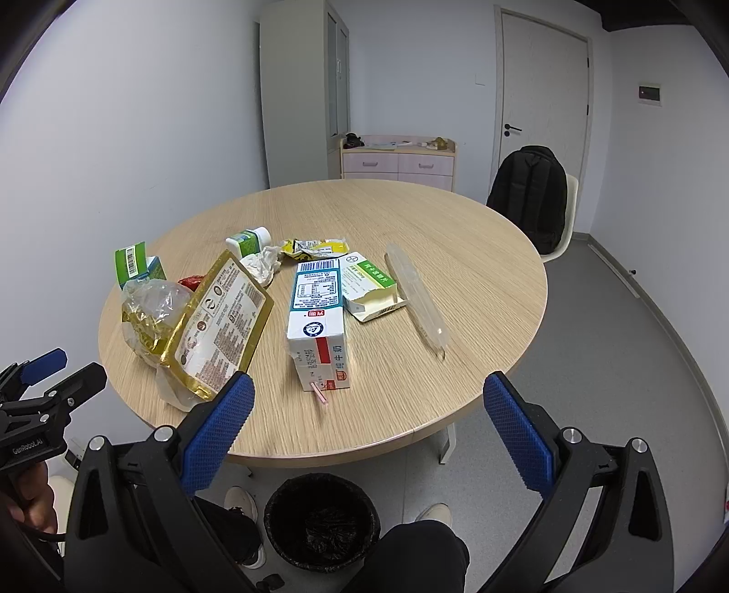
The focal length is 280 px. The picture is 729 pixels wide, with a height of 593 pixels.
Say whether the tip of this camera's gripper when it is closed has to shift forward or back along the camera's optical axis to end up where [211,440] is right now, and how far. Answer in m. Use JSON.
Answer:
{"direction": "back", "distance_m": 0.055}

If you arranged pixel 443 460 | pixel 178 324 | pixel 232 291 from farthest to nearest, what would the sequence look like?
pixel 443 460
pixel 232 291
pixel 178 324

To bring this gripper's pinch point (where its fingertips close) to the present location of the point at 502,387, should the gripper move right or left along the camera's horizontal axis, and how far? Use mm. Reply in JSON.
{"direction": "right", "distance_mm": 49}

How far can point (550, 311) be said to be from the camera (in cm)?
141.6

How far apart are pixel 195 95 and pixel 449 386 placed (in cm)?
135.0

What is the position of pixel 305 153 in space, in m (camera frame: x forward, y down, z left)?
(1.390, -0.798, 0.363)

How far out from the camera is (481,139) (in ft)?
6.372

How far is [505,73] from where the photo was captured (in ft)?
5.089

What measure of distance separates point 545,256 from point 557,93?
188.0 cm

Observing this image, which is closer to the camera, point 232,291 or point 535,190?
point 232,291

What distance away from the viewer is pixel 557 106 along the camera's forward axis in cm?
161.2

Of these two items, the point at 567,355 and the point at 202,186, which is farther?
the point at 567,355

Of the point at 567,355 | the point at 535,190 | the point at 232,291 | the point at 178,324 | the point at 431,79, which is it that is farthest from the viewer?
the point at 431,79

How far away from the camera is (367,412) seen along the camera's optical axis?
204 mm

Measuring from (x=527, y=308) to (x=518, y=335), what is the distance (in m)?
0.053

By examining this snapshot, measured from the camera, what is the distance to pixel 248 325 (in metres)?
0.251

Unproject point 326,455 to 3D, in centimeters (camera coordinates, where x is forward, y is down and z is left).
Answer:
(17.5, 11.2, 3.2)

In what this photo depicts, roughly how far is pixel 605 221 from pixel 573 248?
19.24 inches

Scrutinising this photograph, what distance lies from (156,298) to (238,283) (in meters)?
0.088

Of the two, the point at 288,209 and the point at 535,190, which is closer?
the point at 288,209

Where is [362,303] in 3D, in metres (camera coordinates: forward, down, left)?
(0.291, 0.006, 0.009)

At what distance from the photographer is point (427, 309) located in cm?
29.3

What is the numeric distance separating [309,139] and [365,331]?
1.425 m

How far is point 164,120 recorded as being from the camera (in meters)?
0.667

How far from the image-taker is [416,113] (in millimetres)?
1890

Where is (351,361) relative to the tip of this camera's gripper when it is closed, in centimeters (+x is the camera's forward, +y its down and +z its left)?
(11.9, 2.0, 1.9)

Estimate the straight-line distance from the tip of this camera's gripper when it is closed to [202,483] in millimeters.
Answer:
89
